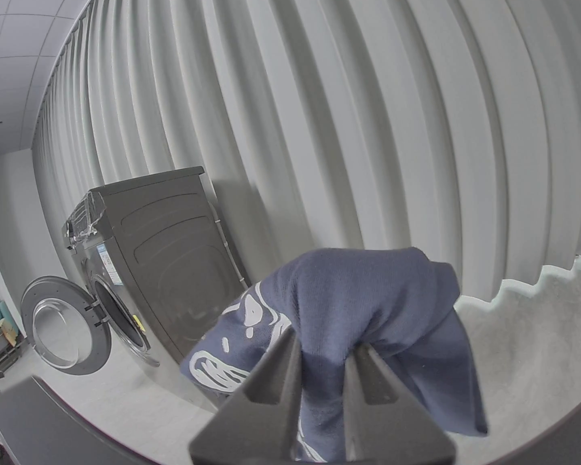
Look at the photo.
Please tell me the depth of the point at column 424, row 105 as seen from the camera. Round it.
51 centimetres
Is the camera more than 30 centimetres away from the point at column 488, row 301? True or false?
true
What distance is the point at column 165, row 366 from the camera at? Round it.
58 centimetres
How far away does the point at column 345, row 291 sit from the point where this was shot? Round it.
8 centimetres
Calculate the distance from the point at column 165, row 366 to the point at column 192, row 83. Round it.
108 centimetres
